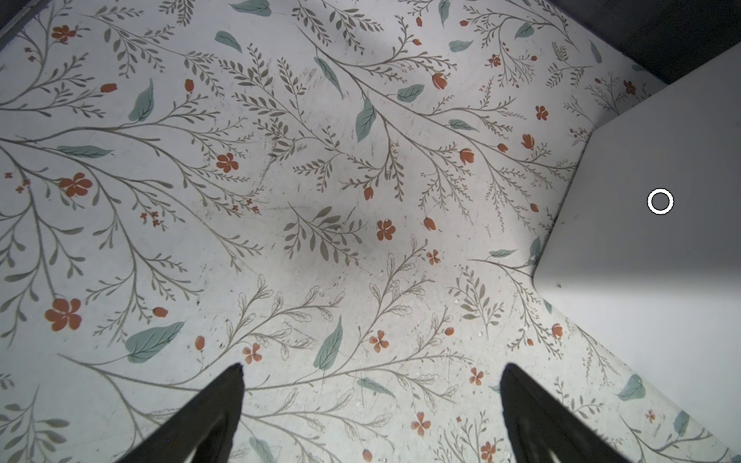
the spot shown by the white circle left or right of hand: Right
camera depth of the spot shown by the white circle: 163 mm
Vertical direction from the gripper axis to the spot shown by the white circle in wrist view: Up
